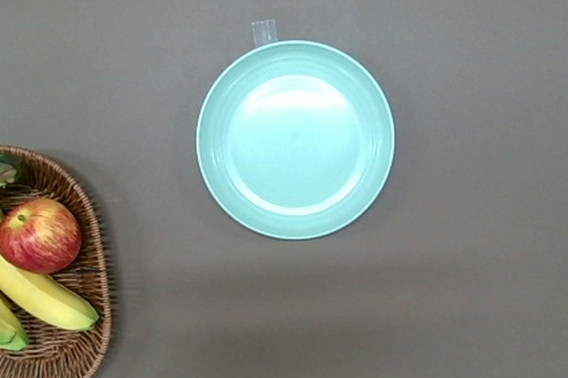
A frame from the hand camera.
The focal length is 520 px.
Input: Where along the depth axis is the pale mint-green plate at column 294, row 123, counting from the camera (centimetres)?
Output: 53.5 centimetres
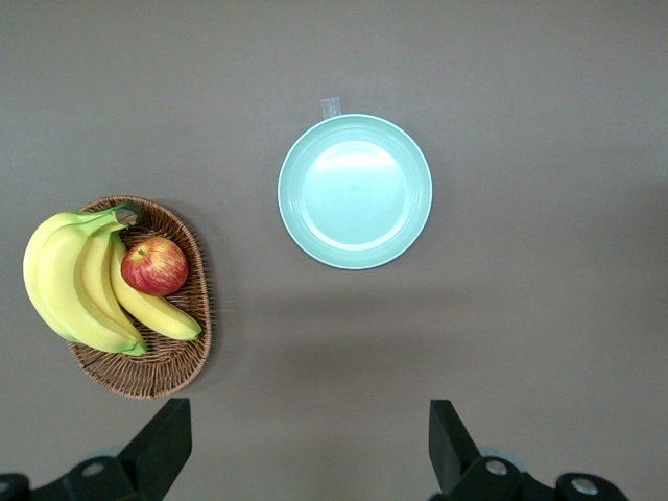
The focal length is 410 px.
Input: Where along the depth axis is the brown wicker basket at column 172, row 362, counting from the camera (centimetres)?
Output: 57.1 centimetres
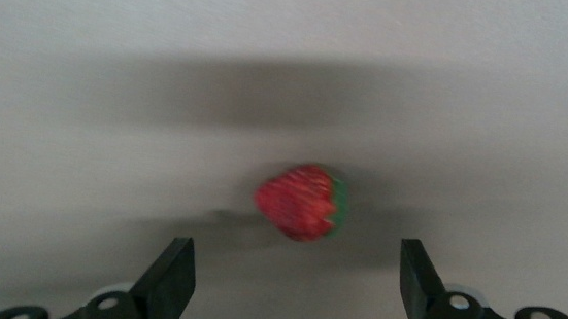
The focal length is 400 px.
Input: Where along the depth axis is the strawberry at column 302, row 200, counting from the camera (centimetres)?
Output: 17.1 centimetres
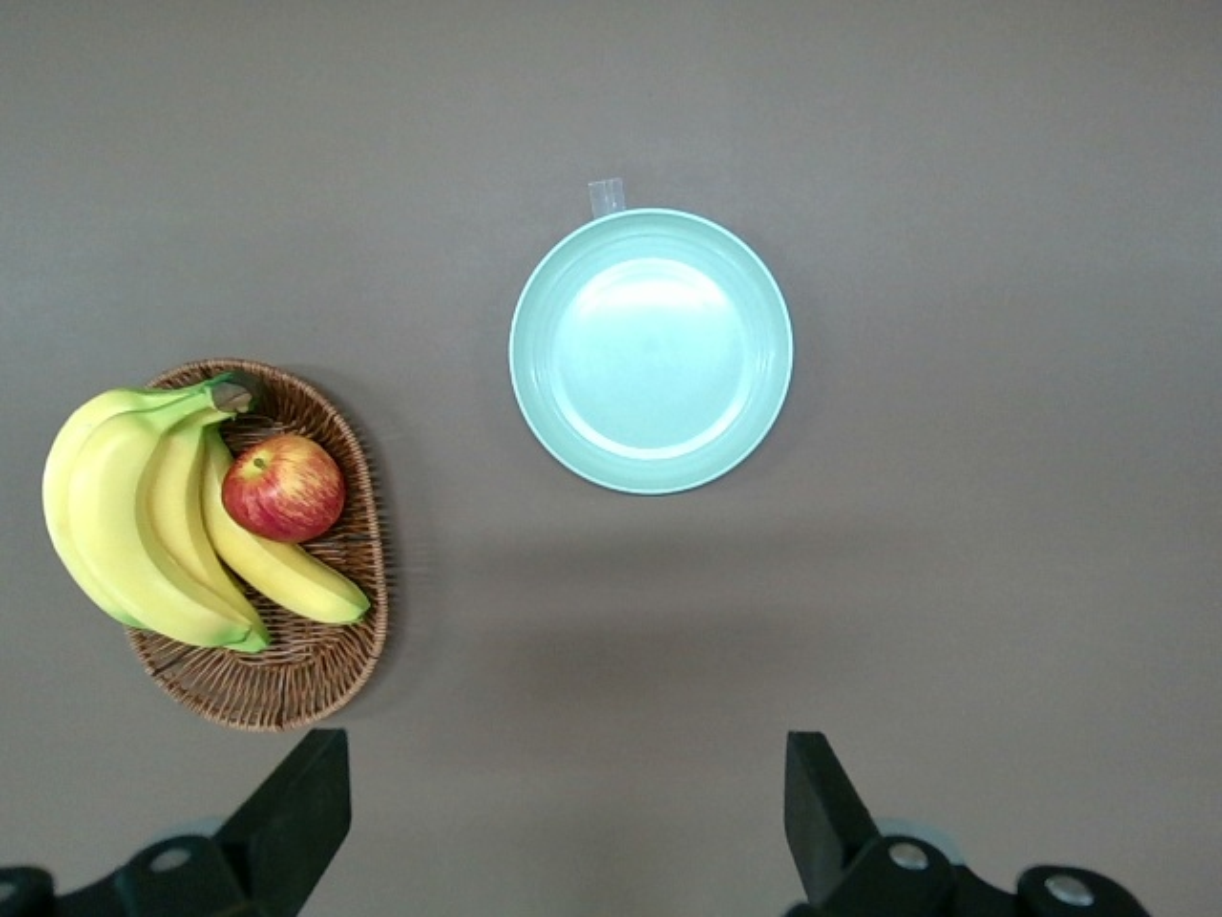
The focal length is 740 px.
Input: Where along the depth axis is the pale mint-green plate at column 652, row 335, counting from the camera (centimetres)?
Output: 53.5 centimetres
